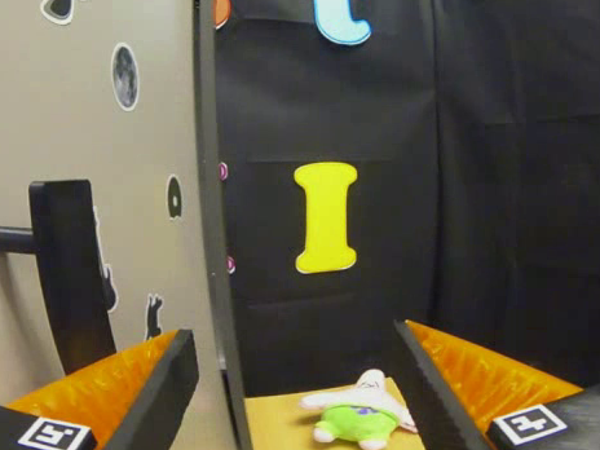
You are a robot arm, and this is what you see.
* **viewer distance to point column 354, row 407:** 69 cm
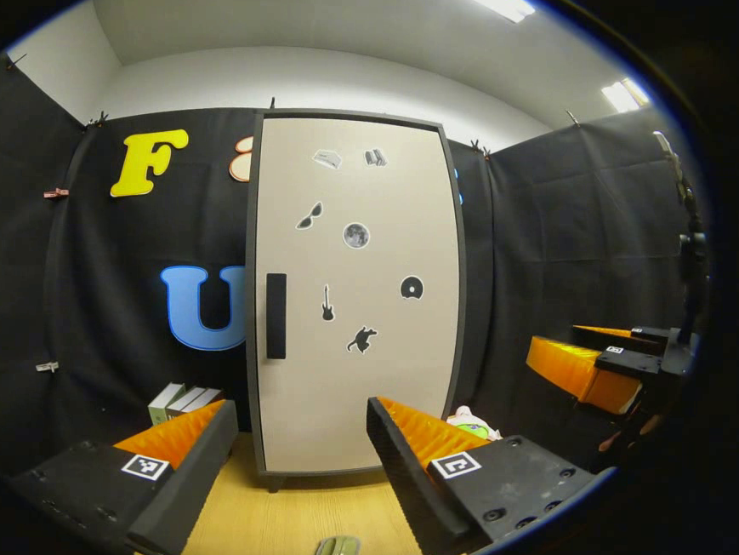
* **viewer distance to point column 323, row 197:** 43 cm
